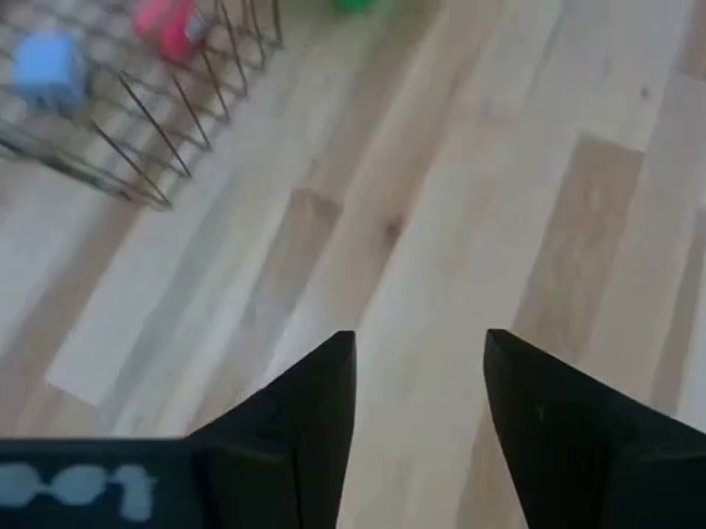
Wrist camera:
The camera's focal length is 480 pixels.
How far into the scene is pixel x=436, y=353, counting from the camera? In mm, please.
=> About 293 mm.
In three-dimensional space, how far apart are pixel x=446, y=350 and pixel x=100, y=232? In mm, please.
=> About 250 mm.
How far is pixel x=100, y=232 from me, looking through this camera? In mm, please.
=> About 342 mm.
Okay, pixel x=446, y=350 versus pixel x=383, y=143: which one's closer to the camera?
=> Pixel x=446, y=350.
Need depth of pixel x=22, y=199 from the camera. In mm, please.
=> About 356 mm.
